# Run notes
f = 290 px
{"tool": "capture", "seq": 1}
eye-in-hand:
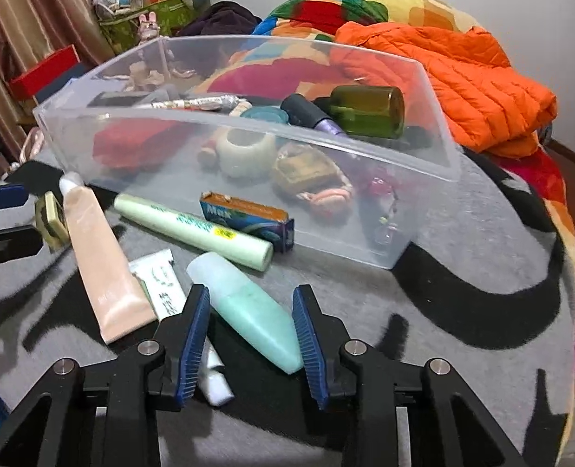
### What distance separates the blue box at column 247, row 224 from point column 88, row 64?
~1956 mm.

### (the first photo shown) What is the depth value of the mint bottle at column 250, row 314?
~117 mm.

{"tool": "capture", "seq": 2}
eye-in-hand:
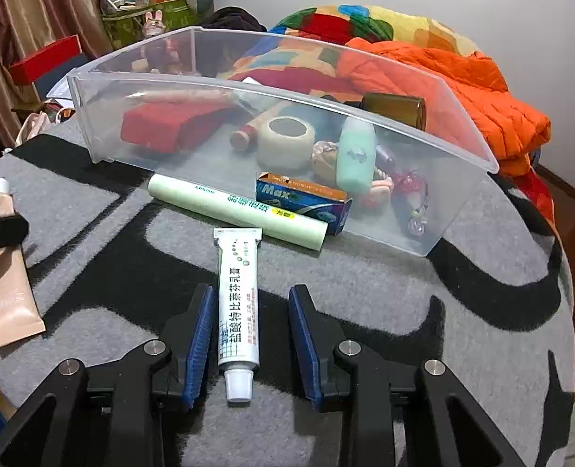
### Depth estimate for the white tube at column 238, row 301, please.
~111 mm.

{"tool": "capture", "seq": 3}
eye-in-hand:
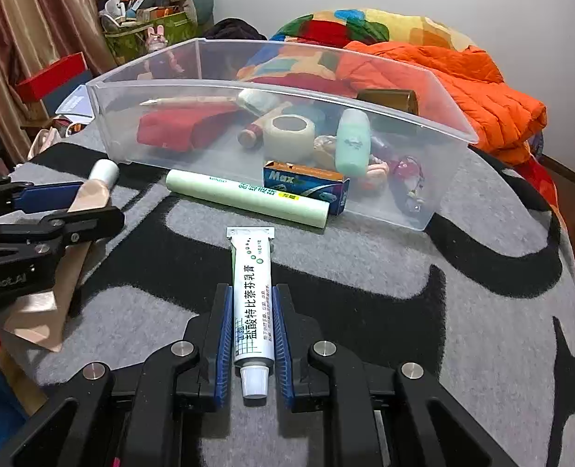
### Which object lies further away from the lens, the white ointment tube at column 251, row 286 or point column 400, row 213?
Point column 400, row 213.

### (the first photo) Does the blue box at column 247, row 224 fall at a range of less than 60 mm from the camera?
No.

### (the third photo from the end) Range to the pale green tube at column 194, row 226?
~146 mm.

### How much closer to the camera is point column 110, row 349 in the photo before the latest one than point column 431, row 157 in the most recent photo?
36 mm.

